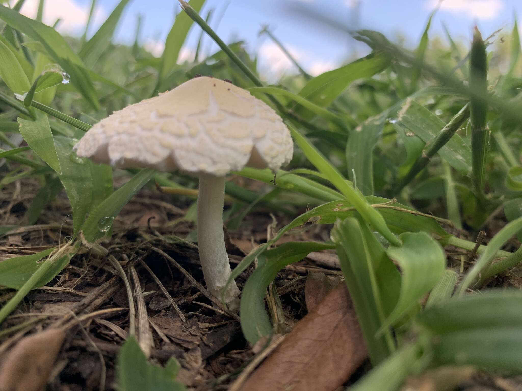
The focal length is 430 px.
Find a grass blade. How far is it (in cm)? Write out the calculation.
Location: (479, 108)
Edges: (475, 27), (480, 190)
Apparent size = sqrt((480 - 475)^2 + (190 - 27)^2) = 163 px
Physical size: about 4.2 cm
Distance from the camera = focal length * physical size / apparent size = 430 * 4.2 / 163 = 11.1 cm
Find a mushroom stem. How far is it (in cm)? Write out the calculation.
Location: (214, 239)
Edges: (205, 173), (231, 309)
Apparent size = sqrt((231 - 205)^2 + (309 - 173)^2) = 138 px
Physical size: about 3.9 cm
Distance from the camera = focal length * physical size / apparent size = 430 * 3.9 / 138 = 12.2 cm
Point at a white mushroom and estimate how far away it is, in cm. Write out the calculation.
Location: (196, 150)
Edges: (146, 100), (238, 292)
Apparent size = sqrt((238 - 146)^2 + (292 - 100)^2) = 213 px
Physical size: about 5.0 cm
Distance from the camera = focal length * physical size / apparent size = 430 * 5.0 / 213 = 10.1 cm
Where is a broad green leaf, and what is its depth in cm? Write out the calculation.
Location: (345, 210)
Edges: (233, 271), (483, 248)
Apparent size = sqrt((483 - 233)^2 + (271 - 248)^2) = 251 px
Physical size: about 7.2 cm
Distance from the camera = focal length * physical size / apparent size = 430 * 7.2 / 251 = 12.3 cm
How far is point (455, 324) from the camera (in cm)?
8.1
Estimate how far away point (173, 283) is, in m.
0.13
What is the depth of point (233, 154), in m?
0.10
